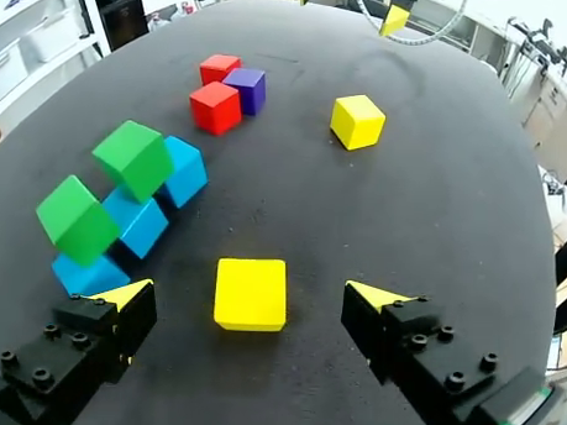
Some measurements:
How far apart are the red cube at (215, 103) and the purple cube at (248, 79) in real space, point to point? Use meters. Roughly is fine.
0.04 m
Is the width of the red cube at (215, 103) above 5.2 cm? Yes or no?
No
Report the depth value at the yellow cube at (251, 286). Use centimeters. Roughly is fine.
11 cm
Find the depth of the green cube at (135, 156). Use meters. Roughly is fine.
0.12 m
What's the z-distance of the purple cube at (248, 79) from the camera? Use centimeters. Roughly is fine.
21 cm
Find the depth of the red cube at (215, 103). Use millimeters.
190 mm
